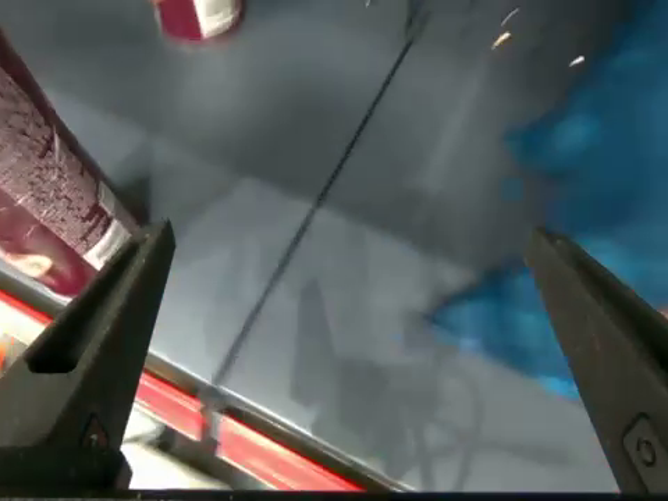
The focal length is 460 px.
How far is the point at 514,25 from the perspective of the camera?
35.9 cm

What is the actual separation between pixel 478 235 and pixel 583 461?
0.438ft

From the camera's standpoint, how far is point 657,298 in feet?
0.557

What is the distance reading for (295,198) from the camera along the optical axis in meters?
0.296

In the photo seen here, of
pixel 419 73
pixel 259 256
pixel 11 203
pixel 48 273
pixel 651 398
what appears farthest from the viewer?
pixel 419 73

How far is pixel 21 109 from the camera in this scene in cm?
15.1

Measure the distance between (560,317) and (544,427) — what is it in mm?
166

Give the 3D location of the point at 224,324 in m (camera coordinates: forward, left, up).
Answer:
(0.258, 0.062, -0.042)

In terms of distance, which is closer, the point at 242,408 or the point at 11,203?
the point at 11,203

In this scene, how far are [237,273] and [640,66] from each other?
0.215 metres

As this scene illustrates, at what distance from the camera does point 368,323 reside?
261 millimetres

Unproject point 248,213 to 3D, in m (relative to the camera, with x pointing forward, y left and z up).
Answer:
(0.290, 0.055, 0.024)

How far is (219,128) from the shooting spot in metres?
0.317

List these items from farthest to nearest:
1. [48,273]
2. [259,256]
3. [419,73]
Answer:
[419,73] > [259,256] > [48,273]

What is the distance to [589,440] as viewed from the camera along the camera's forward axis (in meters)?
0.240

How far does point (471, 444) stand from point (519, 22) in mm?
314

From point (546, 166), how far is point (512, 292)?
3.89 inches

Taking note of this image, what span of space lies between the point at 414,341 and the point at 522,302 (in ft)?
0.216

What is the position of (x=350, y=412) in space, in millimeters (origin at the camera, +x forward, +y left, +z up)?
(240, -8, -85)

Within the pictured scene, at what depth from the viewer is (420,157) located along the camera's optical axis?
1.026ft

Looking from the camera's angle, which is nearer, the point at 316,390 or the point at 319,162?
the point at 316,390

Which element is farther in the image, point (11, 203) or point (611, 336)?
point (11, 203)

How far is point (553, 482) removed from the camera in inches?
9.06
